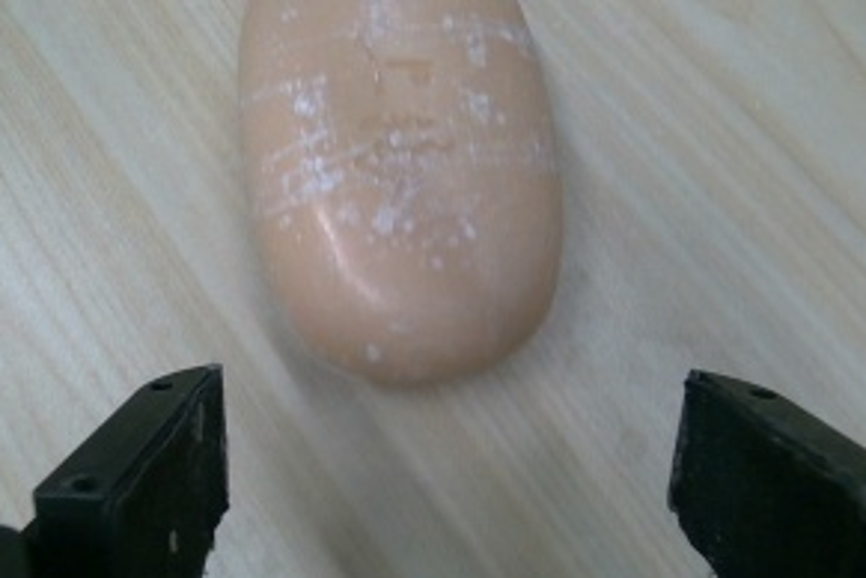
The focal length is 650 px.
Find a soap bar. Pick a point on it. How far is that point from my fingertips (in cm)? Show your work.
Where the fingertips would meet: pixel (437, 394), depth ~ 11.2 cm
Soap bar: pixel (403, 156), depth ~ 10.9 cm
Forward = object depth - fingertip depth = 10.9 - 11.2 = -0.3 cm
Right of the fingertips ~ -0.6 cm
Down from the fingertips ~ -4.0 cm
Total distance = sqrt(forward**2 + right**2 + down**2) = sqrt((-0.3)**2 + (-0.6)**2 + (-4.0)**2) = 4.1 cm
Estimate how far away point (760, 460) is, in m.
0.08
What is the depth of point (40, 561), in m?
0.06
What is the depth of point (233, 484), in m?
0.13
